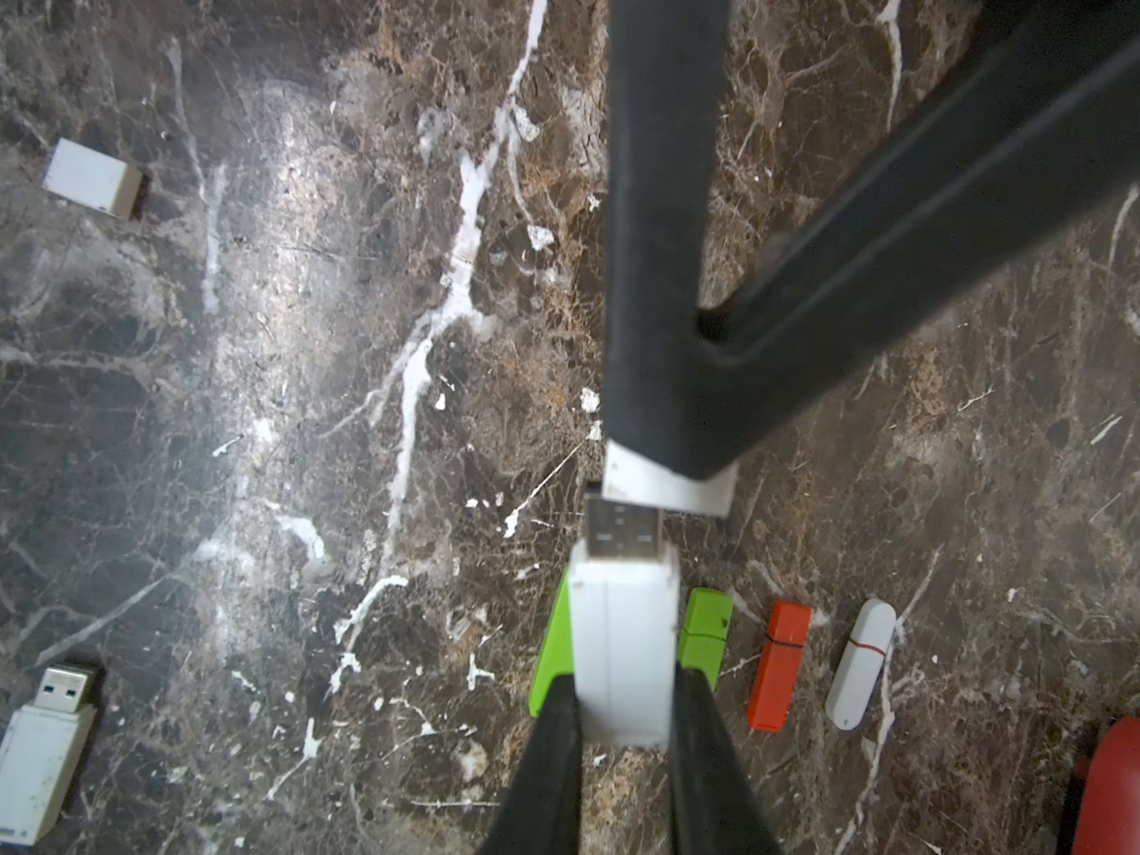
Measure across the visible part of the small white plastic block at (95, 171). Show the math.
Actual size ≈ 1.6 cm
Opposite edges: (83, 205), (103, 154)
Size in pixels = √((103 − 83)² + (205 − 154)²) = 55 px
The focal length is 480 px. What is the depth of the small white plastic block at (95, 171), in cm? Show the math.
Distance = focal length × actual size ÷ size in pixels = 480 × 1.6 ÷ 55 = 14.0 cm
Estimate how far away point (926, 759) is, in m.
0.26
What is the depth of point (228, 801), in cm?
17.6
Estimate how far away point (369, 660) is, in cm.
18.4
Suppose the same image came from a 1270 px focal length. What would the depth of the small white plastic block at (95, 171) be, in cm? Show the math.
Distance = focal length × actual size ÷ size in pixels = 1270 × 1.6 ÷ 55 = 36.9 cm
